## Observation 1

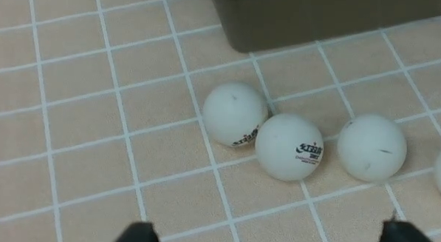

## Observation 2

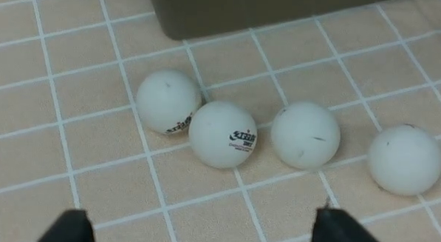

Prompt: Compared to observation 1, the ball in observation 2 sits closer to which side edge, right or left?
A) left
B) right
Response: A

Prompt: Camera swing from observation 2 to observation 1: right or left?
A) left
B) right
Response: A

